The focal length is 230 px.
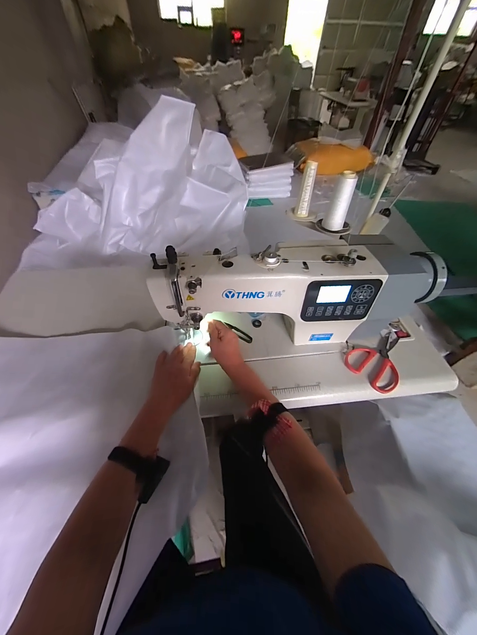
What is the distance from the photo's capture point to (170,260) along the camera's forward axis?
42.9cm

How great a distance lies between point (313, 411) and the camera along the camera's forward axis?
1.159 m

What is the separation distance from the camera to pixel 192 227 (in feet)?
3.200

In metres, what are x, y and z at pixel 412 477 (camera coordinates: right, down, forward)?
(0.465, 0.429, 0.603)

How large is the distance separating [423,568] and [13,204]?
242.9cm

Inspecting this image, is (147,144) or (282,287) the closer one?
(282,287)

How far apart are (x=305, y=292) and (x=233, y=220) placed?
0.920m

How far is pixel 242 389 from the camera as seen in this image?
456 mm

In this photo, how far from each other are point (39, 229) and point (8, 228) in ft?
1.678

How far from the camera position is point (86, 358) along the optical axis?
53.4 centimetres

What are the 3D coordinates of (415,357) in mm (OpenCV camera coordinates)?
(475, 107, 605)

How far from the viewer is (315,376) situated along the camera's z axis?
0.533 metres

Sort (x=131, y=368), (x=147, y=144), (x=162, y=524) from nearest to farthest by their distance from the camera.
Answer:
(x=162, y=524) → (x=131, y=368) → (x=147, y=144)

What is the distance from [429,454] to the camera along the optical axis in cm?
62.2

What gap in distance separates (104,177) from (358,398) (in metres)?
1.221

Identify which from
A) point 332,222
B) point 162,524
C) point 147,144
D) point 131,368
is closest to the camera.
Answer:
point 162,524

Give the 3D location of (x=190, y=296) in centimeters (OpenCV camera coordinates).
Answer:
(-9.3, -4.1, 43.9)

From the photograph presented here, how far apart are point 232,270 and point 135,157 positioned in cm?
86.7

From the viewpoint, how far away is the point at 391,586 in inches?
8.61

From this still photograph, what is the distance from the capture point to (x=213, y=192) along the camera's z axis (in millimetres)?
1053

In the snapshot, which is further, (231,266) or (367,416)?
(367,416)

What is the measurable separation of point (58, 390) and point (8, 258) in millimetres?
1628
